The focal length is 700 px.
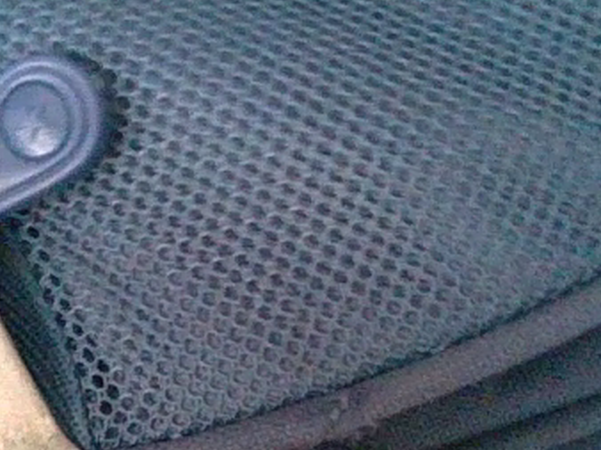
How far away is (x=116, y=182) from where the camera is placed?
7.9cm

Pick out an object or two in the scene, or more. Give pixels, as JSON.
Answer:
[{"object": "mesh pocket", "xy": [395, 143]}]

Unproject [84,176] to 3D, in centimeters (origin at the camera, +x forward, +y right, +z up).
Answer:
(7.9, -2.4, 0.5)

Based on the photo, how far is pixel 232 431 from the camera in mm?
77

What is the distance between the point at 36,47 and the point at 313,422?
5.3 centimetres

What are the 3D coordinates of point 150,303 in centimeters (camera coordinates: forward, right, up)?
(7.8, -1.7, -0.9)

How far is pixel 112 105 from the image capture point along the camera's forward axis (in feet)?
0.262

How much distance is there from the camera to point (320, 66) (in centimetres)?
8.2

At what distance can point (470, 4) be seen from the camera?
3.46 inches

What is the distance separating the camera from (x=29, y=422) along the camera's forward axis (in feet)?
0.256

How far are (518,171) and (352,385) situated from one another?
1.19 inches

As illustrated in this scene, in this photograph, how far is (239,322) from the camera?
7.8cm

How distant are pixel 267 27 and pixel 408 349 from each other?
40 millimetres

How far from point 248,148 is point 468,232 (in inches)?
1.02

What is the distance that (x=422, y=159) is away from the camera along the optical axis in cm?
8.0
